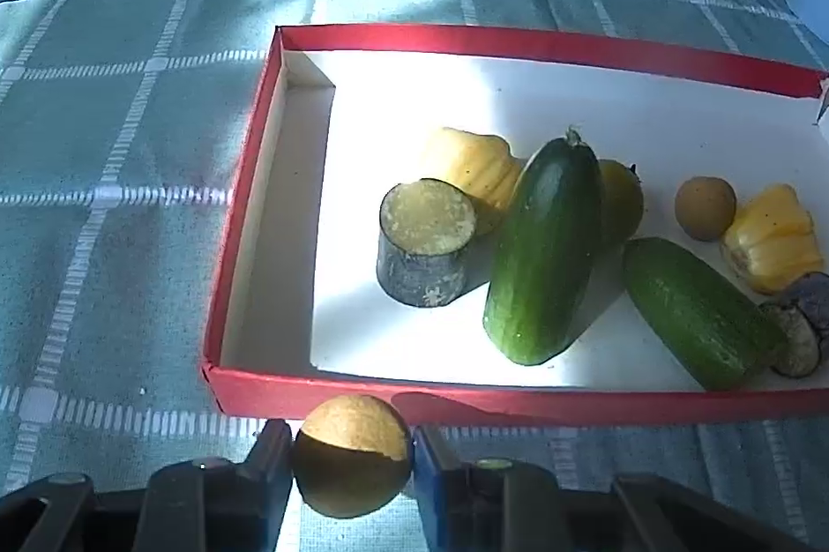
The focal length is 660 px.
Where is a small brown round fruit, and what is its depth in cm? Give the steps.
Pixel: (354, 444)
Opposite edges: (351, 395), (351, 518)
Size in pixels = 518 - 395 = 123 px
True size ≈ 2.9 cm
Distance from the camera = focal length · true size / size in pixels = 660 · 2.9 / 123 = 15.6 cm
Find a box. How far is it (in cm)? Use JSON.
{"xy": [300, 329], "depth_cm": 23.3}
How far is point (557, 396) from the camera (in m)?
0.18
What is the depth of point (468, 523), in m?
0.10
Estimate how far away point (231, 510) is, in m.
0.10
